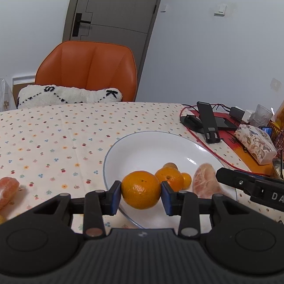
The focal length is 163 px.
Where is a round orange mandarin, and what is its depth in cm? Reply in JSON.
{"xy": [140, 189], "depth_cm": 13.8}
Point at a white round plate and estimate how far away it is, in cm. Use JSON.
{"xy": [144, 142], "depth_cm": 28.9}
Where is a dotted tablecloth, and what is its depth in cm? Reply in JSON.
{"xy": [45, 135], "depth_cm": 28.5}
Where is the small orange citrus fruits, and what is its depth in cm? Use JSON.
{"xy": [171, 178], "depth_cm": 21.4}
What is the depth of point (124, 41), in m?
1.40
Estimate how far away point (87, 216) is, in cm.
7.3
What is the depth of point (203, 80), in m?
1.03
